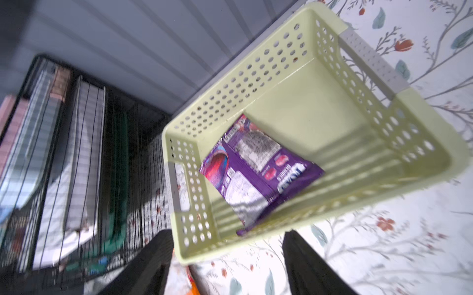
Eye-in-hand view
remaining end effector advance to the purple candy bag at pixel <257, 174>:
136mm.
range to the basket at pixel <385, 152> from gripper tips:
212mm.
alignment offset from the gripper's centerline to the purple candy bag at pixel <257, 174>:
Right: 38mm, down: 56mm.
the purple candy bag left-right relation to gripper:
Right.
